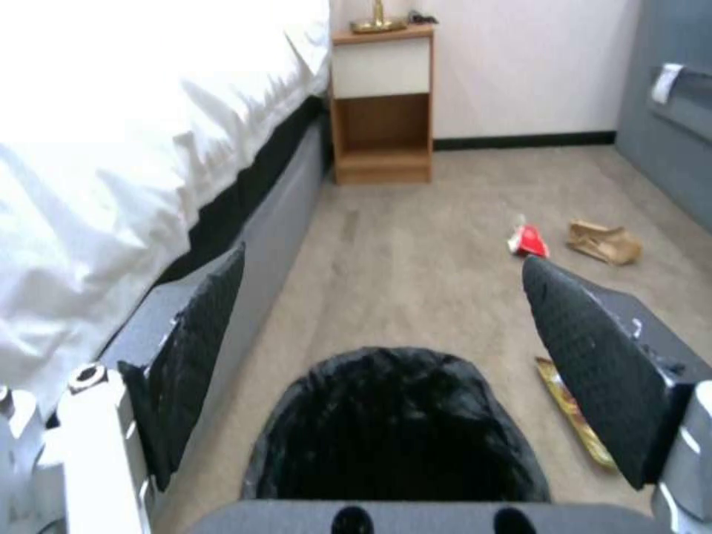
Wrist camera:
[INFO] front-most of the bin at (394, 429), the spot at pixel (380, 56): the bin at (394, 429)
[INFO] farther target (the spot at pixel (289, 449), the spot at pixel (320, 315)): the spot at pixel (320, 315)
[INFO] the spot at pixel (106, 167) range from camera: 39.0 cm
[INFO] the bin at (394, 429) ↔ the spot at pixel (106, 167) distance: 39.3 cm
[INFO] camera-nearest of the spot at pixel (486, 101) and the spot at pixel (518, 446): the spot at pixel (518, 446)
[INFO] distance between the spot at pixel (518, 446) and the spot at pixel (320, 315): 65.1 cm
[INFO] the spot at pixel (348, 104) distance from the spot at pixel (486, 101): 62.5 cm
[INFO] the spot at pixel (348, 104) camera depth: 168.2 cm
